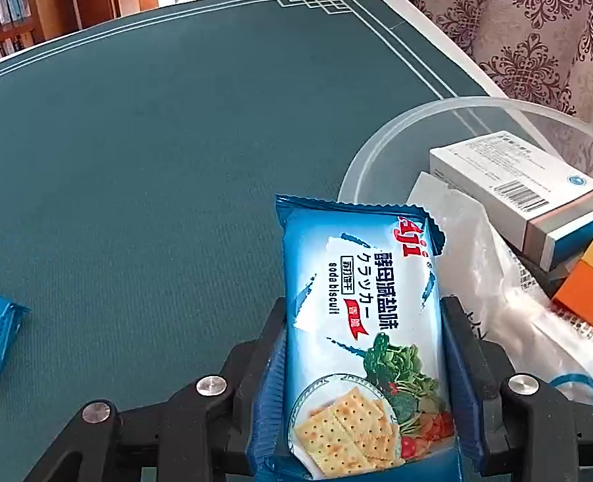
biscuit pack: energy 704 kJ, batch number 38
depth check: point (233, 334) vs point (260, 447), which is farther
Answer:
point (233, 334)
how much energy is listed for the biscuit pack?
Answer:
the biscuit pack is listed at 704 kJ.
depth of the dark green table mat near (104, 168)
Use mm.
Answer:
249 mm
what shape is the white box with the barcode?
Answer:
a flat rectangular box
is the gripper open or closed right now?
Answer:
it's partly closed, gripping something between its fingers.
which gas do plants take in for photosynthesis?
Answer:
carbon dioxide
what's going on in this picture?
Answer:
a black gripper is holding a blue and white pack of aji soda biscuits over a dark green surface, next to a clear container with boxes and a plastic bag in it.
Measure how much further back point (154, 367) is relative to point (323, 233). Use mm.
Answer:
53 mm
